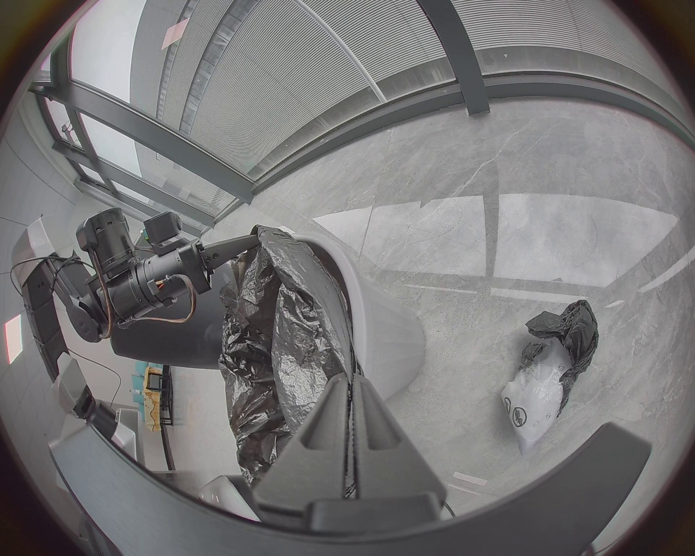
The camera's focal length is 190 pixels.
[request] The spot at pixel <233, 228> is how far from the camera, in cm?
[reply] 138.0 centimetres or so.
[request] At what distance from the camera does the spot at pixel <456, 356> appear, in cm?
[reply] About 26.4 centimetres from the camera.
[request] Measured from the camera, is the spot at pixel <286, 141> farther than the spot at pixel <345, 126>? (yes/no)
[reply] yes
[request] What depth does the camera see the spot at pixel <337, 123> at, in cm?
[reply] I'd estimate 68.5 centimetres.
